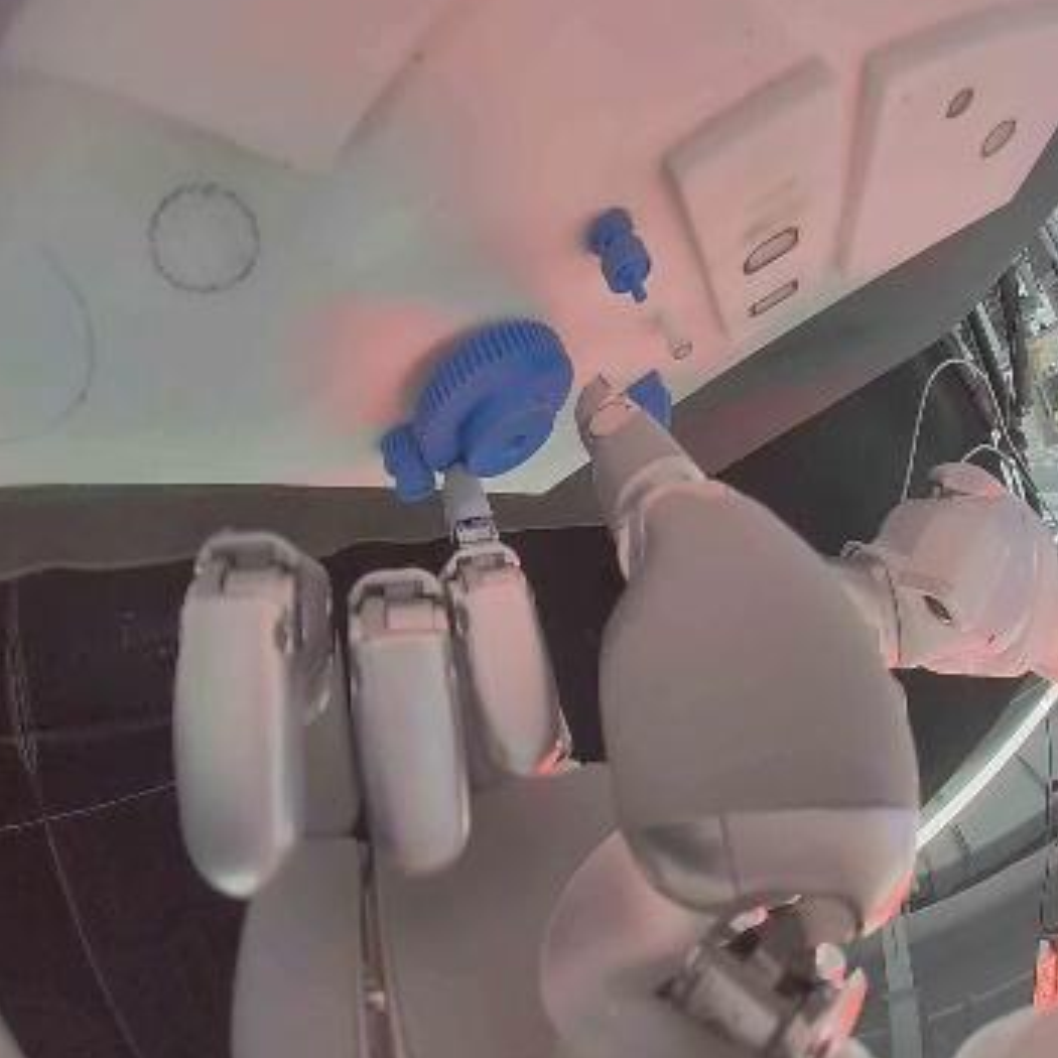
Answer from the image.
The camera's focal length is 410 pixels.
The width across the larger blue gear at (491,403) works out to 2 in.
